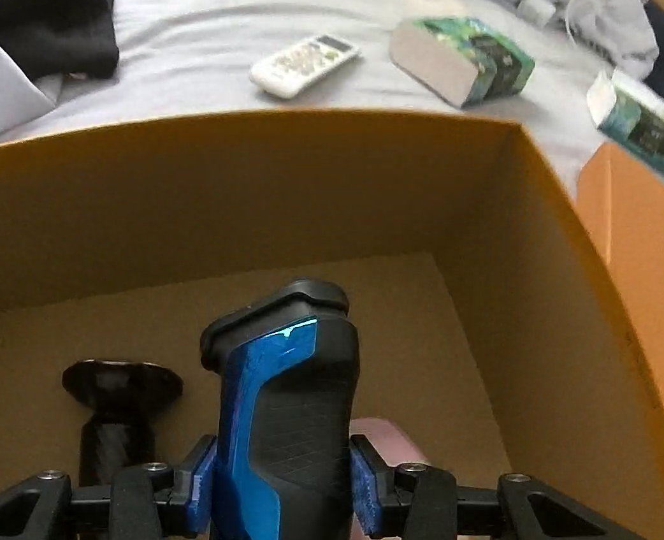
Between the spot at pixel (55, 325) and the spot at pixel (245, 119), which is at greater depth? The spot at pixel (55, 325)
Guess how far the spot at pixel (592, 267) is from the lens. Round it. 17 cm
Estimate the camera's range to the spot at pixel (245, 326). Round it. 13 cm
Say which is more distant from the camera: the spot at pixel (646, 370) or the spot at pixel (200, 415). The spot at pixel (200, 415)
